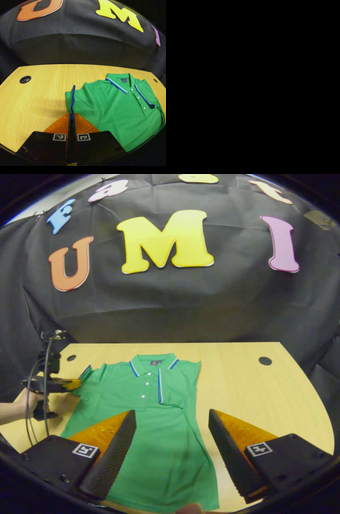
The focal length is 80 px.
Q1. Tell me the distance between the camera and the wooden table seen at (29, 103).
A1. about 14.7 centimetres

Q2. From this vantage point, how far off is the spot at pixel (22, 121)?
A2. about 10.2 centimetres

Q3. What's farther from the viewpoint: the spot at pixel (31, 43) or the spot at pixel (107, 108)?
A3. the spot at pixel (31, 43)

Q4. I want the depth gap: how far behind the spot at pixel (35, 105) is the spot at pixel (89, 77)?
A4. about 11.8 centimetres

